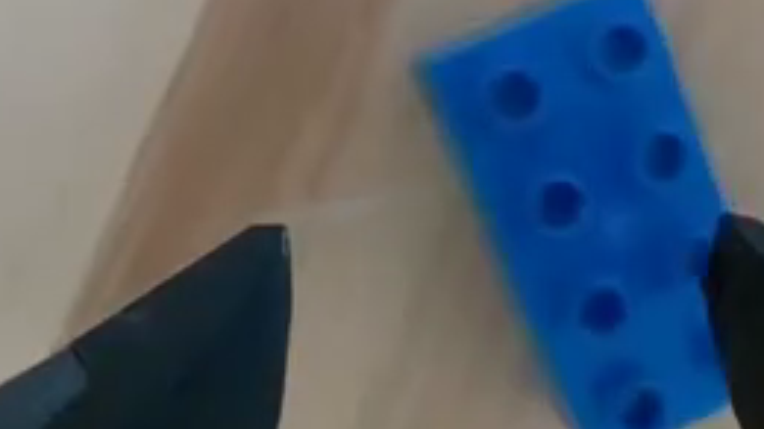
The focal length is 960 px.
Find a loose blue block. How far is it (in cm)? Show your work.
Position in the image: (595, 210)
Endpoints: (523, 12), (698, 420)
Size in pixels = sqrt((698 - 523)^2 + (420 - 12)^2) = 444 px
Actual size: about 6.5 cm
Distance = focal length * actual size / size in pixels = 960 * 6.5 / 444 = 14.1 cm
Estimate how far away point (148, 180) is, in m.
0.14
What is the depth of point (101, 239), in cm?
14.5
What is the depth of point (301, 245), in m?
0.15
